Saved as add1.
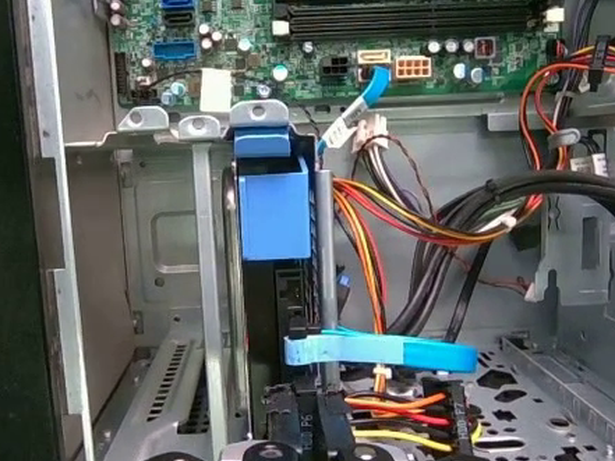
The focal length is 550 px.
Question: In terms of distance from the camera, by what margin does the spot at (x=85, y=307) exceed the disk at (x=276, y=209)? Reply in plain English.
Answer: The spot at (x=85, y=307) is 6.5 cm farther back.

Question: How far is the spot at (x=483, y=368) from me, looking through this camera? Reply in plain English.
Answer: It's 32.6 cm away.

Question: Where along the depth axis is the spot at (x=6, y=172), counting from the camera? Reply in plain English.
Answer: It's roughly 14.8 cm from the lens.

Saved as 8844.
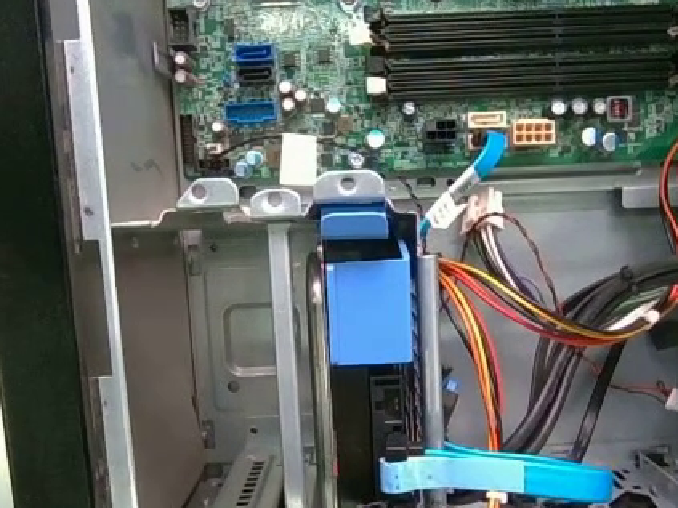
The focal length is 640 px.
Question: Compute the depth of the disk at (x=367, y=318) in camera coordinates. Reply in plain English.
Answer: The camera is 16.4 cm from the disk at (x=367, y=318).

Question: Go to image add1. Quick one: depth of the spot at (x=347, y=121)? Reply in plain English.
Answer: Around 26.6 cm.

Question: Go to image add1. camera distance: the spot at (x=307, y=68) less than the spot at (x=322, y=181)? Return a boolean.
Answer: False

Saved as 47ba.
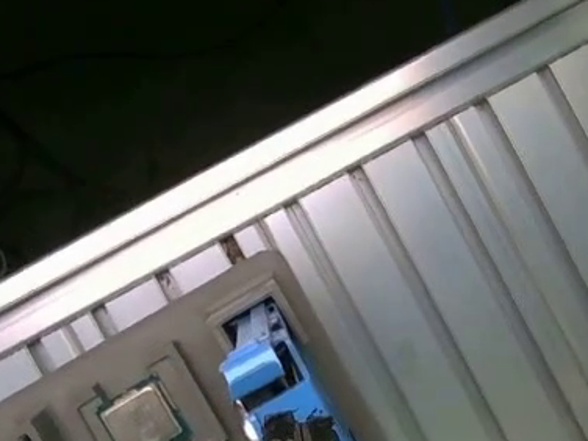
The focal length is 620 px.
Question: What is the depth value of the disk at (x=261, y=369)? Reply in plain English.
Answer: It's about 17.6 cm away.

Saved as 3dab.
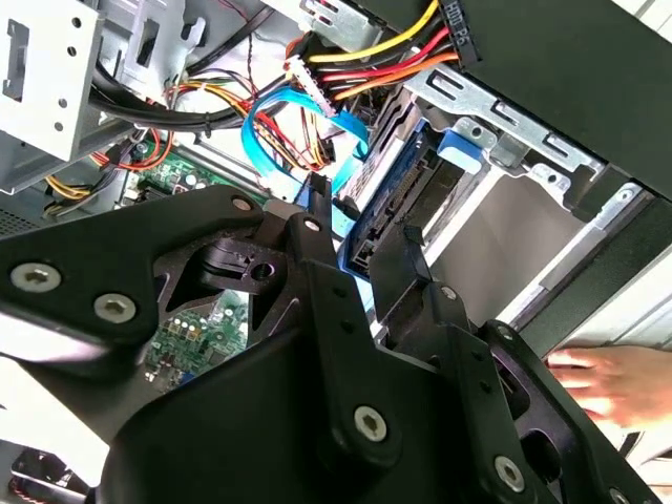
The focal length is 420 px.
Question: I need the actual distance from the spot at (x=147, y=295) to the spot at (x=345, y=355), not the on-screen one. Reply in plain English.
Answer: Just about 3.6 cm.

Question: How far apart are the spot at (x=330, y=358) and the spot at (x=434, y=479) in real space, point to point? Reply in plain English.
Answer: About 2.6 cm apart.

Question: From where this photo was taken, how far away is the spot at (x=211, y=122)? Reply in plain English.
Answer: Estimated at 26.3 cm.

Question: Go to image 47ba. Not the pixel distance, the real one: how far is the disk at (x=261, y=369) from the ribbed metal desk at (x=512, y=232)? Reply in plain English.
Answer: 22.0 cm

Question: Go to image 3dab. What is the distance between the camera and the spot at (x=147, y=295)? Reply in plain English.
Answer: Roughly 7.1 cm.

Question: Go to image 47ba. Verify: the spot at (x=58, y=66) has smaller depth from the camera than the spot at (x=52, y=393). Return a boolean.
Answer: False

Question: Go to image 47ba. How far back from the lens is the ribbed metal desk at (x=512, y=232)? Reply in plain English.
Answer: Depth: 34.9 cm.

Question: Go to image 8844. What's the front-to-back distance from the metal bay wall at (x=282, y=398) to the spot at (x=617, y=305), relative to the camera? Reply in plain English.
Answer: The spot at (x=617, y=305) is 9.5 cm farther back.

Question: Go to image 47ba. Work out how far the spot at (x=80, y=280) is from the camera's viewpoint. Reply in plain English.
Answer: Looks like 33.2 cm.

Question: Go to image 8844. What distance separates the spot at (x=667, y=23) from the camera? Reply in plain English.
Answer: 29.5 cm.

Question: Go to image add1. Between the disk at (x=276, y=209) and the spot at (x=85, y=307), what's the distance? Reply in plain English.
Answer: It's about 11.7 cm.

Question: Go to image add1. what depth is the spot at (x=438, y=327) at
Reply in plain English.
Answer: I'd estimate 34.6 cm.

